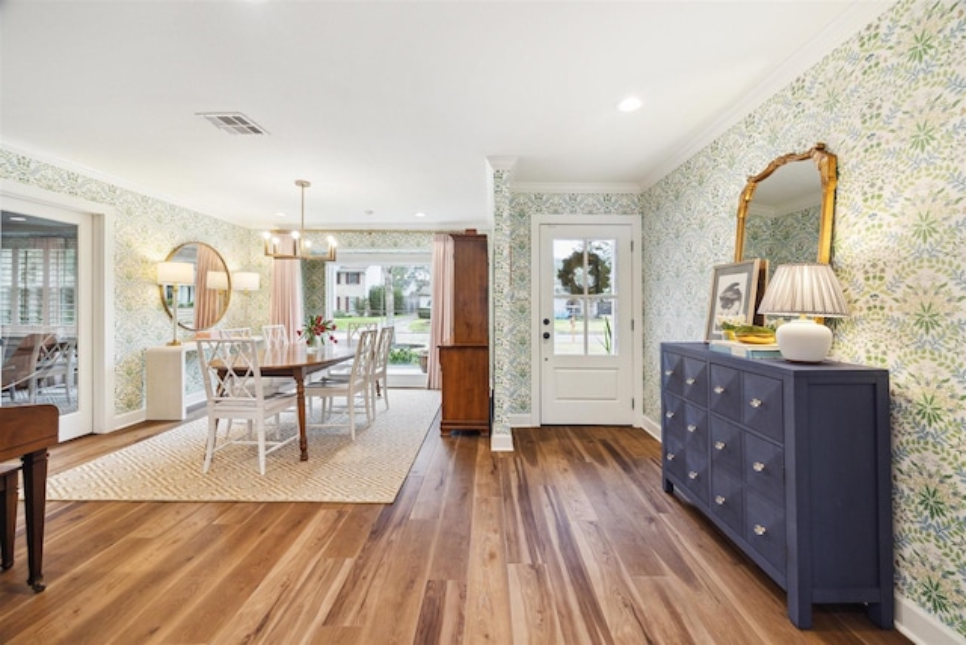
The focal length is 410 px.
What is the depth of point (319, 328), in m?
3.932
